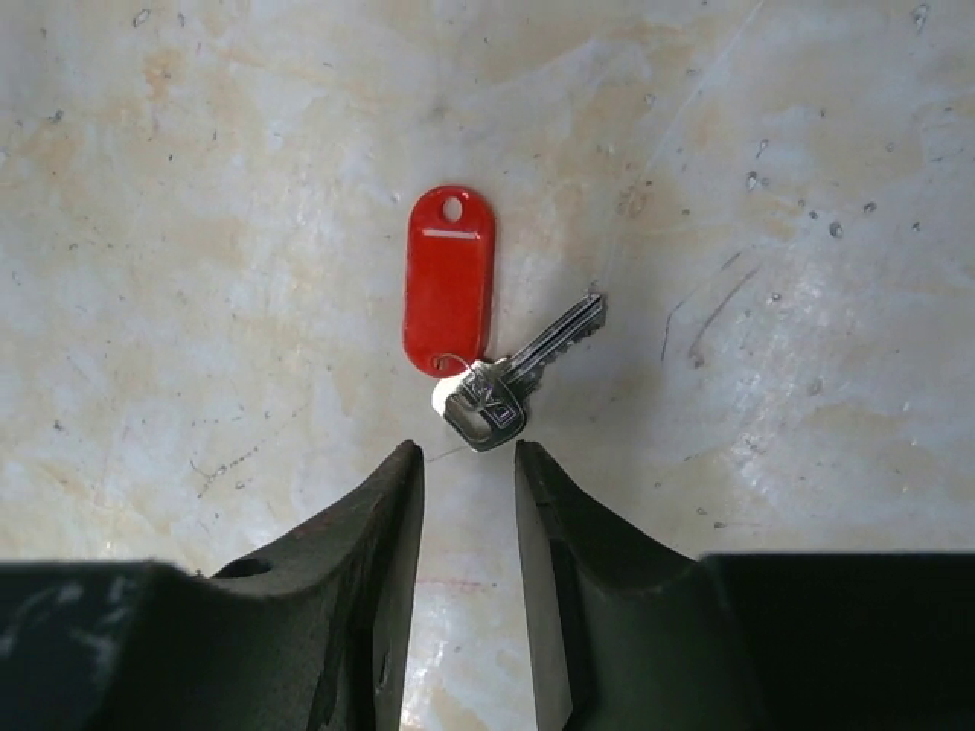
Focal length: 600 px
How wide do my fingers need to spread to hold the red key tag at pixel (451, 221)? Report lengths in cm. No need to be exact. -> Approx. 2 centimetres.
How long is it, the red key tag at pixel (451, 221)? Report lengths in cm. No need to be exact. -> Approx. 5 centimetres.
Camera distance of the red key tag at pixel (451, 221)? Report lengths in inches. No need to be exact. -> Approx. 6 inches.
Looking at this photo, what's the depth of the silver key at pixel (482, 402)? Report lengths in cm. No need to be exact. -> Approx. 16 centimetres.
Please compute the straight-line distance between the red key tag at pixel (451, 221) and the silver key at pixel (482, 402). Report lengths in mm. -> Approx. 47 millimetres.
